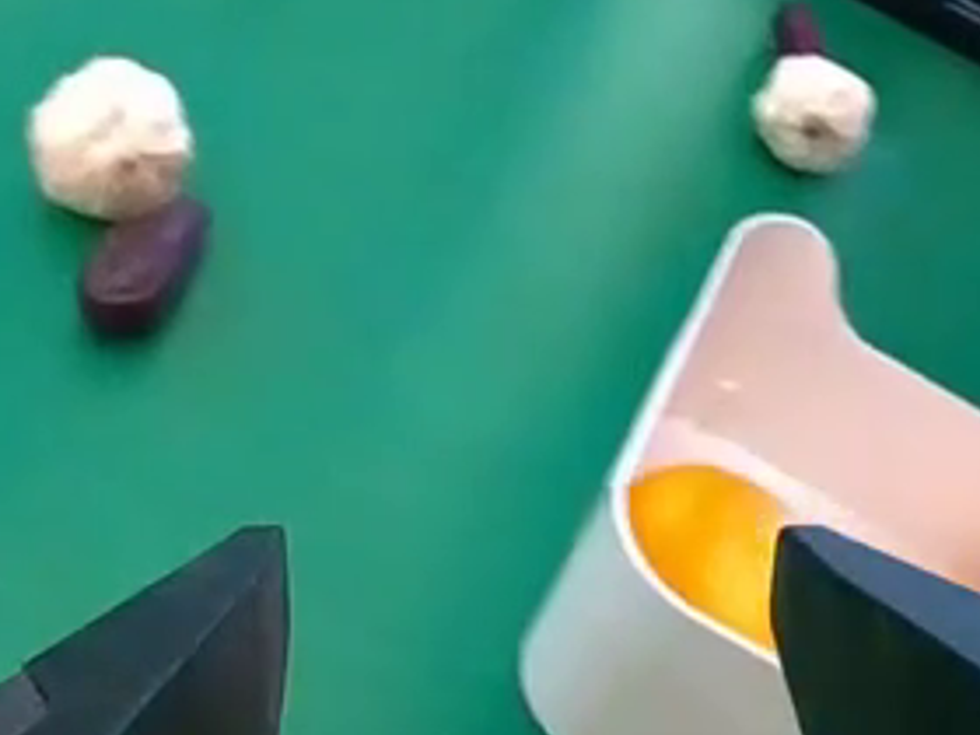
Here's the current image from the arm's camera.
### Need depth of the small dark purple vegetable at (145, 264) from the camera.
12.2 in

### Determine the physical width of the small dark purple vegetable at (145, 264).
1.0 in

